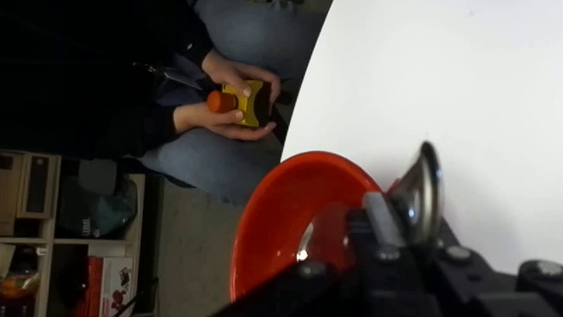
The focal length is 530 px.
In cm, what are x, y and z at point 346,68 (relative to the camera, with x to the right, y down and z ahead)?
(4.9, -6.7, 39.9)

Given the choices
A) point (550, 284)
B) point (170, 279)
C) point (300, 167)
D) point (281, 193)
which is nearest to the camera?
point (550, 284)

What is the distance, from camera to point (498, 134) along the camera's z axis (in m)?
0.293

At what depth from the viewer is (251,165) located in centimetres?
96.7

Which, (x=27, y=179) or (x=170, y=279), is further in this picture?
(x=170, y=279)

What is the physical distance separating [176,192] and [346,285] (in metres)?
2.024

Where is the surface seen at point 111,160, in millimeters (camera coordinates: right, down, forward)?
(-382, 5, 1197)

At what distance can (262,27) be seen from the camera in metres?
0.934

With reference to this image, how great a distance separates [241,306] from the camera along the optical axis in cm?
10.6

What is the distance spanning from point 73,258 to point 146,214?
12.85 inches

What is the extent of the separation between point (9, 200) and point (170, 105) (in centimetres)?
110.3

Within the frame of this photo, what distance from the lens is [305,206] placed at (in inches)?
14.18

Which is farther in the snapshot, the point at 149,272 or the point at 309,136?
the point at 149,272

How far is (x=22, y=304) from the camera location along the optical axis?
185.6 centimetres

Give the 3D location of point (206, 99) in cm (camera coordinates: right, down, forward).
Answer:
(-14.0, -11.0, 98.6)

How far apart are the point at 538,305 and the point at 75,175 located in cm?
207.0

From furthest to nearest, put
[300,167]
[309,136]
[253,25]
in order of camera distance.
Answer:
1. [253,25]
2. [309,136]
3. [300,167]

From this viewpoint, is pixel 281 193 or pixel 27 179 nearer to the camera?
pixel 281 193

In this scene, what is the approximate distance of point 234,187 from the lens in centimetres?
96.8

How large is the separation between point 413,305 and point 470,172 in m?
0.223

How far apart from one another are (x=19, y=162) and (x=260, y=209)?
1.747 metres

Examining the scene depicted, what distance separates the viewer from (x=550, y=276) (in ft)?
0.383

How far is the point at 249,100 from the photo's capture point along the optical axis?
900 millimetres
